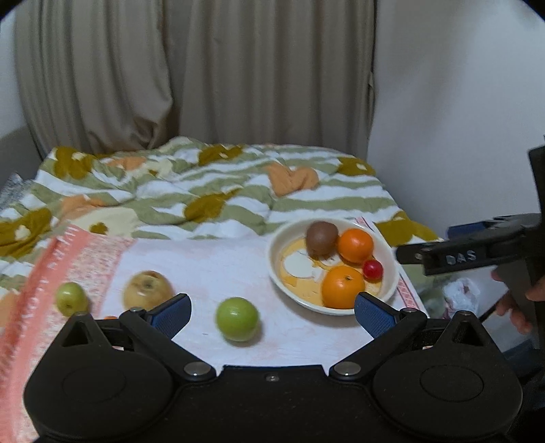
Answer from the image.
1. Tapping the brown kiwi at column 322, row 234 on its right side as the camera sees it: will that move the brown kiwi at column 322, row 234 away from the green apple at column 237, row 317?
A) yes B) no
B
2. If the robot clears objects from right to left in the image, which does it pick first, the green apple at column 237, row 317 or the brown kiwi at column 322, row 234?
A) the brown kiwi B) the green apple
A
